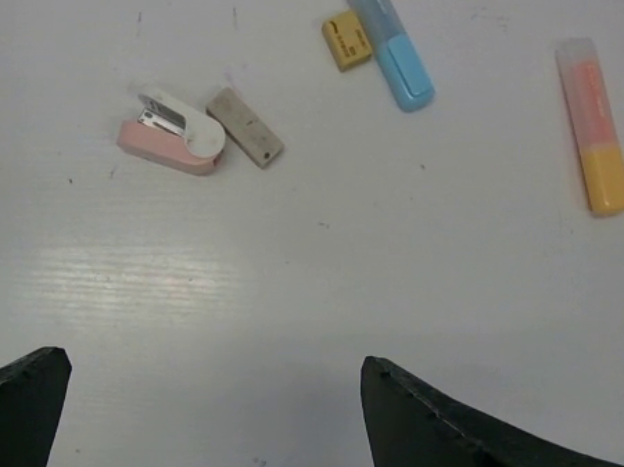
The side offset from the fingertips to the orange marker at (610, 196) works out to 25 cm to the right.
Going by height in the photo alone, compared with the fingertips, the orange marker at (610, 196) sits higher.
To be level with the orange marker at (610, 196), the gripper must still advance 19 cm.
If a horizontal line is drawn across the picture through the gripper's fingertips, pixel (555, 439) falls below it.
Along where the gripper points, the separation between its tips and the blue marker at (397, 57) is 26 cm.
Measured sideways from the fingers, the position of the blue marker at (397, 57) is 11 cm to the right.
